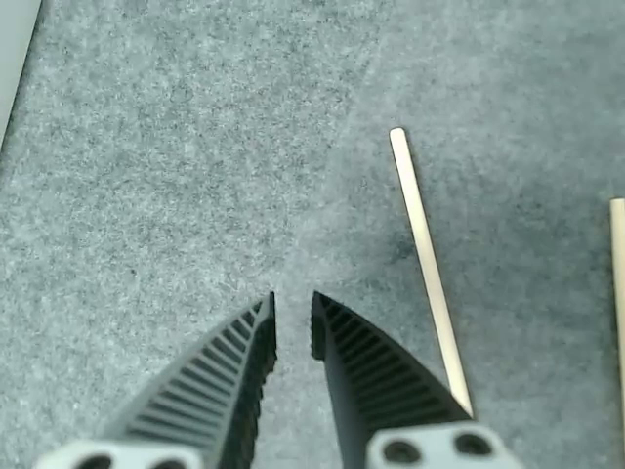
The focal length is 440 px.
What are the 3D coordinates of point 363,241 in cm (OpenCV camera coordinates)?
(2.1, 0.3, 17.5)

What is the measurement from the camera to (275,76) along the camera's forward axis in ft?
0.60

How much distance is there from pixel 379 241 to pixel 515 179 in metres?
0.06

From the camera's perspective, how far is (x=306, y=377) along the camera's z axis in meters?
0.18

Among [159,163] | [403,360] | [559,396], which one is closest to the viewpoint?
[403,360]

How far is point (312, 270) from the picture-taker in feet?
0.58

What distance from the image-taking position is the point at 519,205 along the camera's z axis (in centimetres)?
16.5

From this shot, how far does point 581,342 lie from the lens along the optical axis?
16.1 cm

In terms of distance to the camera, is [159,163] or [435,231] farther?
[159,163]

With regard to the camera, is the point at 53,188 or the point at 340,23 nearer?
the point at 340,23

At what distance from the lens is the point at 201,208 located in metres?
0.19

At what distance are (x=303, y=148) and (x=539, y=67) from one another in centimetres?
9.3

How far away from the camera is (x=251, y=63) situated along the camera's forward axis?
184 mm

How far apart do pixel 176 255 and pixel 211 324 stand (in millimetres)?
33

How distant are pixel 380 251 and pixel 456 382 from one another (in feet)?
0.18

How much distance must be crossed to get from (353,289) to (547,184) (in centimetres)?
8.2

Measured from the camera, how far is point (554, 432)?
162 millimetres

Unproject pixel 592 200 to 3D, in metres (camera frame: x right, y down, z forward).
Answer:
(0.102, -0.013, 0.161)

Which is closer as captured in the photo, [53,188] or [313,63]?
[313,63]

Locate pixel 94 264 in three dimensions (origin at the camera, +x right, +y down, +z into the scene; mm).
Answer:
(-96, 13, 196)

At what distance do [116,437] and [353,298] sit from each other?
0.11 m

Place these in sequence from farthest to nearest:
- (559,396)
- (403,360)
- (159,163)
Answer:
(159,163) → (559,396) → (403,360)

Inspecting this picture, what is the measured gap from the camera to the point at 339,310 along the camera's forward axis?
0.12 metres
